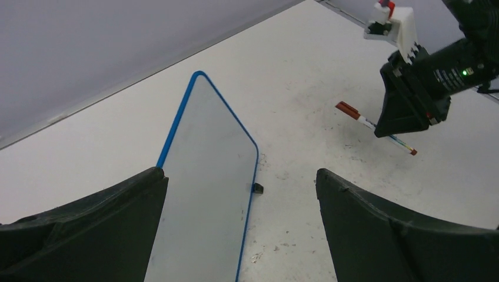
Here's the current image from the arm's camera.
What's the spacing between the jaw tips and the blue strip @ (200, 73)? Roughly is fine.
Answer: 22 centimeters.
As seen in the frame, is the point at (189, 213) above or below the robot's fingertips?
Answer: Below.
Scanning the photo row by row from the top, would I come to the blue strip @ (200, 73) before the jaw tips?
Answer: Yes.
